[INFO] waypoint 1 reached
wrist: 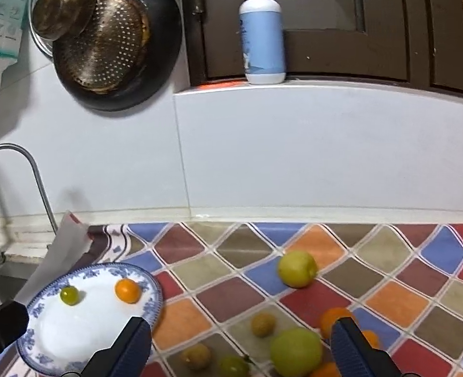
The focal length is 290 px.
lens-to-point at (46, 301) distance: 35.0 centimetres
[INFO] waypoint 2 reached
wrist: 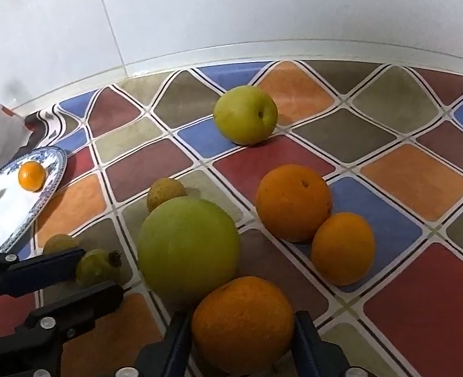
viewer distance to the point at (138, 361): 7.6 centimetres
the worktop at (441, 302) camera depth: 11.0 centimetres
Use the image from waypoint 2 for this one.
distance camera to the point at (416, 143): 21.0 centimetres
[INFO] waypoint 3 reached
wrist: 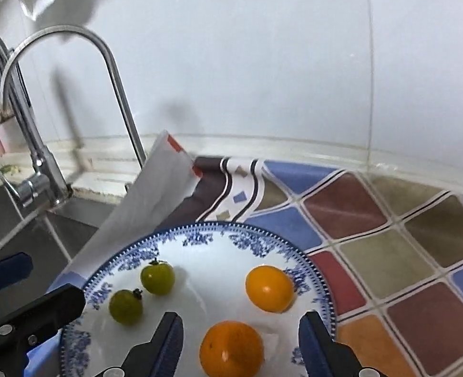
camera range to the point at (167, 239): 27.9 centimetres
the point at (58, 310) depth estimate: 10.7 centimetres
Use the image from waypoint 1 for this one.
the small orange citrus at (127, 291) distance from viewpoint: 34.3 centimetres
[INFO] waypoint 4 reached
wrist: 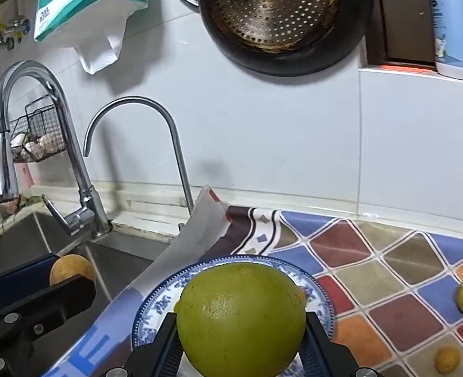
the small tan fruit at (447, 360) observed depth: 17.6 centimetres
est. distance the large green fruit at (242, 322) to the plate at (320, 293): 24.4 centimetres
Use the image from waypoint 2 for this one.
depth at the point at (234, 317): 9.3 centimetres
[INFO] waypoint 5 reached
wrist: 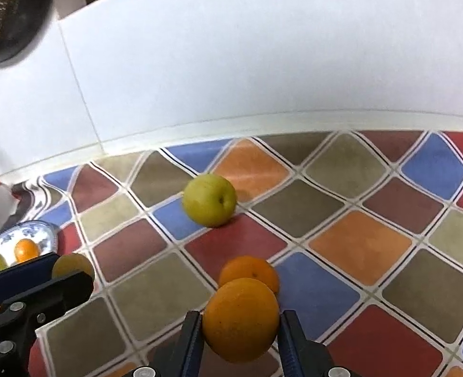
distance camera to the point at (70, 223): 33.3 centimetres
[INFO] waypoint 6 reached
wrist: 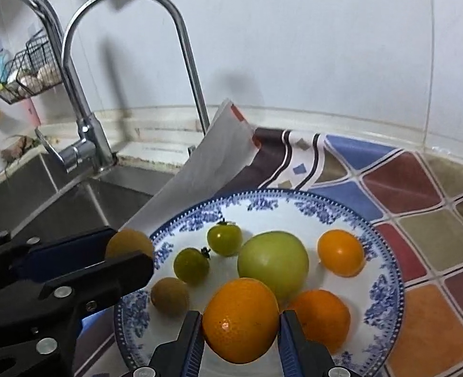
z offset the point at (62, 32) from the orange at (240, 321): 27.0 centimetres
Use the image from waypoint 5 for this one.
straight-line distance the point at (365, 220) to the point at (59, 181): 39.6 centimetres
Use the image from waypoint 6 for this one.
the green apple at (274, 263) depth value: 17.4 centimetres
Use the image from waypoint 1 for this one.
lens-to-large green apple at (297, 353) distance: 21.9 centimetres
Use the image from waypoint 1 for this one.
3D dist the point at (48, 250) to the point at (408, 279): 54.5 centimetres
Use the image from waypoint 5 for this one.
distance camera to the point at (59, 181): 37.8 centimetres
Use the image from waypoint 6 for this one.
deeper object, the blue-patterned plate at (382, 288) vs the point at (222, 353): The blue-patterned plate at (382, 288)
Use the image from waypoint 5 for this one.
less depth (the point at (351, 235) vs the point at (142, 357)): The point at (142, 357)
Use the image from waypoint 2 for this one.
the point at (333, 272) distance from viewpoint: 12.3 centimetres
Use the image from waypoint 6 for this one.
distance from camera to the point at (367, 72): 26.8 centimetres
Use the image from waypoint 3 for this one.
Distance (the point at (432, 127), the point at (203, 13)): 25.6 centimetres
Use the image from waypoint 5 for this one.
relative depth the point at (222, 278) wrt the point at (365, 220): -5.9 centimetres
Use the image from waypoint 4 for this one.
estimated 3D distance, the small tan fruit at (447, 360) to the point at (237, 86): 41.6 centimetres
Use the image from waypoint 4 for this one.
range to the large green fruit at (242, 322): 8.6 centimetres
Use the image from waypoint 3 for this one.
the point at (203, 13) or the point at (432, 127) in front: The point at (432, 127)
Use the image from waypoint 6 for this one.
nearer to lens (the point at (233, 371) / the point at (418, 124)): The point at (233, 371)
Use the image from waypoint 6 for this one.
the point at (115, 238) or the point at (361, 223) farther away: The point at (361, 223)
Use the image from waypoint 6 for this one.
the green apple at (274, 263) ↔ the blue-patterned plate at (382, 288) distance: 8.2 centimetres
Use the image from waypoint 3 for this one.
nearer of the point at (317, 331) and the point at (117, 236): The point at (317, 331)
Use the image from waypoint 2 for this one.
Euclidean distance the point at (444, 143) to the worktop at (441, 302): 15.8 centimetres
